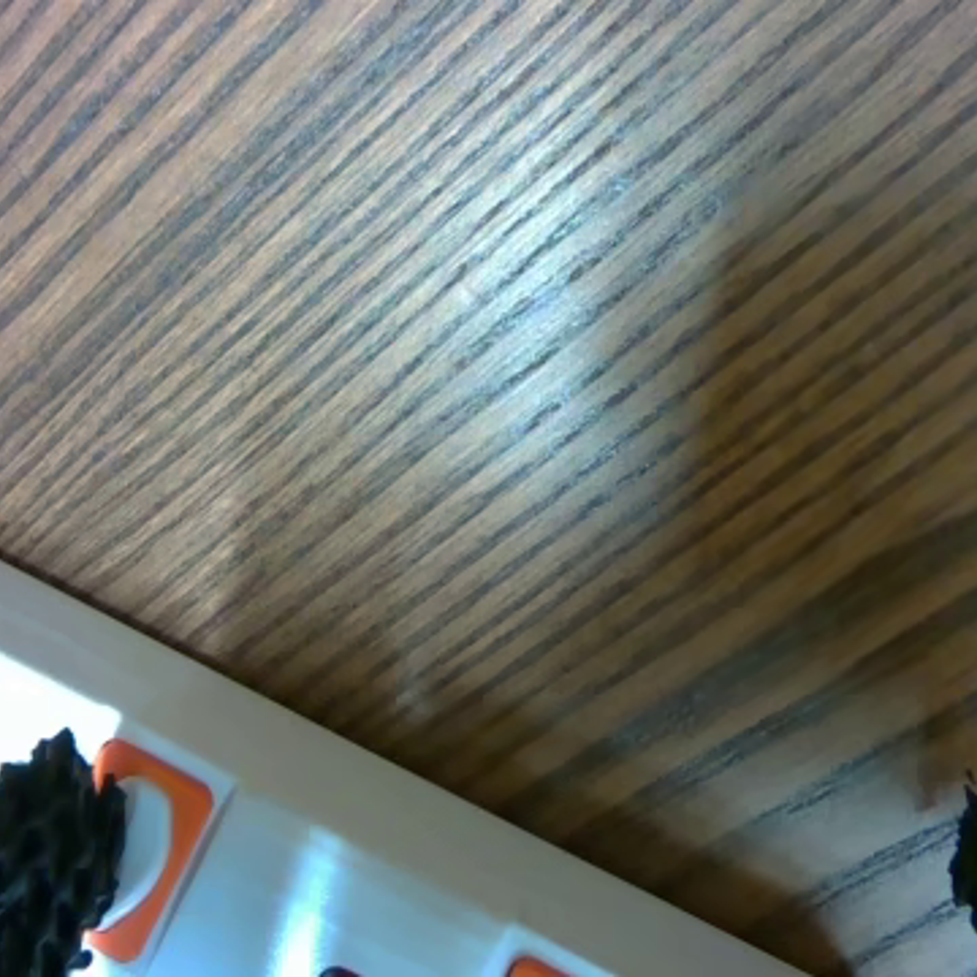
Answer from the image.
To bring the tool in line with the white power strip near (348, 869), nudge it left.
